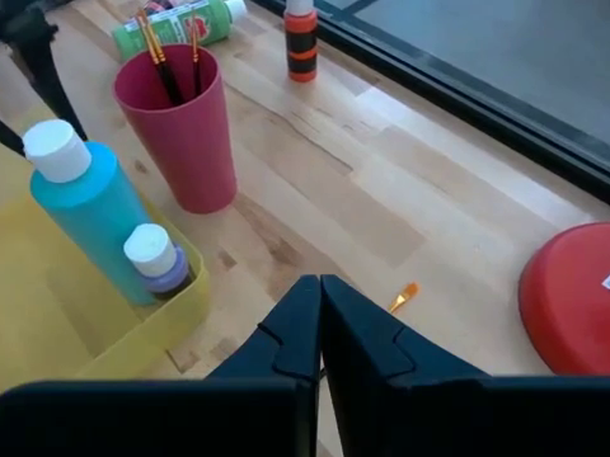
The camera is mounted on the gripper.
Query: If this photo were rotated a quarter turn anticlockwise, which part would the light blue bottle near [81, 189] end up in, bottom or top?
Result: bottom
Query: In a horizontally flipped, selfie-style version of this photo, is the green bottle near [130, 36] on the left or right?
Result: right
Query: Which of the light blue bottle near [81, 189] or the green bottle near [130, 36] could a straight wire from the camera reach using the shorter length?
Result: the light blue bottle
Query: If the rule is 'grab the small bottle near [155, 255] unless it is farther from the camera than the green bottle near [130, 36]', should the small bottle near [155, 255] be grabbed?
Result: yes
